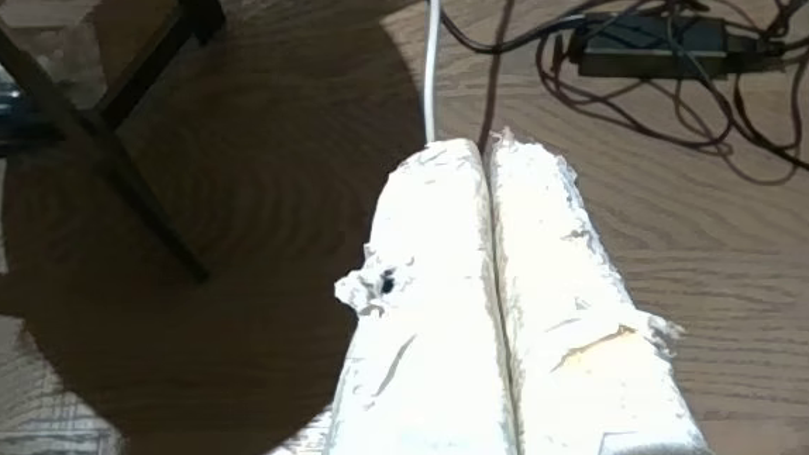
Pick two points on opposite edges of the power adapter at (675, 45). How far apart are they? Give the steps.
Physical size ≈ 14.9 cm
Opposite edges: (572, 45), (760, 45)
Apparent size = 760 - 572 = 188 px
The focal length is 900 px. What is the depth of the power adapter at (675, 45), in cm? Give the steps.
Depth = focal length × physical size / apparent size = 900 × 14.9 / 188 = 71.3 cm
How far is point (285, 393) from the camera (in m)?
0.671
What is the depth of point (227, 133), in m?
0.729
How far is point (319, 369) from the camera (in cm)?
67.6
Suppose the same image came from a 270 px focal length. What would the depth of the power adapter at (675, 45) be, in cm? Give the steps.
Depth = focal length × physical size / apparent size = 270 × 14.9 / 188 = 21.4 cm
